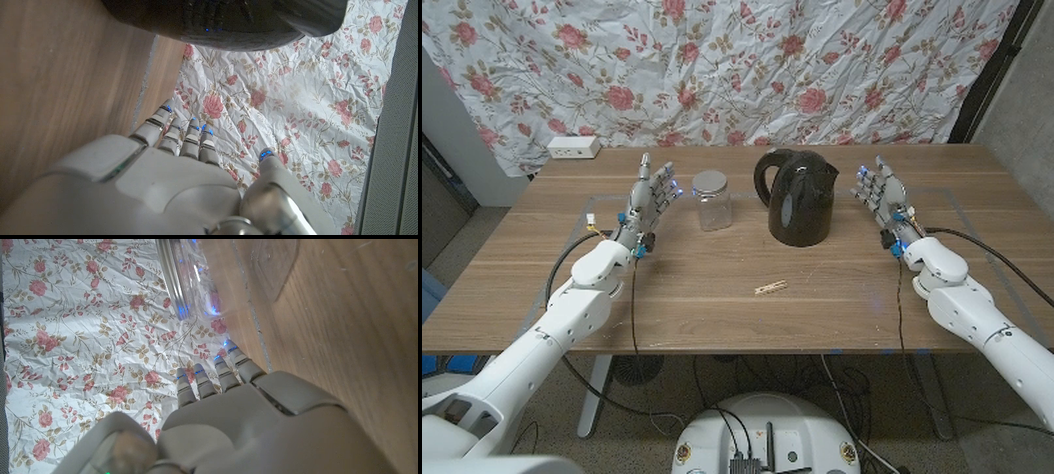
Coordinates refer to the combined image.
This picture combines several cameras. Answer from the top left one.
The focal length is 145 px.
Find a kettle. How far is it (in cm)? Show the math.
Pixel: (228, 19)
Edges: (132, 25), (340, 25)
Size in pixels = 340 - 132 = 208 px
True size ≈ 18.7 cm
Depth = focal length * true size / size in pixels = 145 * 18.7 / 208 = 13.0 cm
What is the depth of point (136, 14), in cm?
13.3
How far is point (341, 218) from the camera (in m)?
0.565
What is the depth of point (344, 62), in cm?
55.5
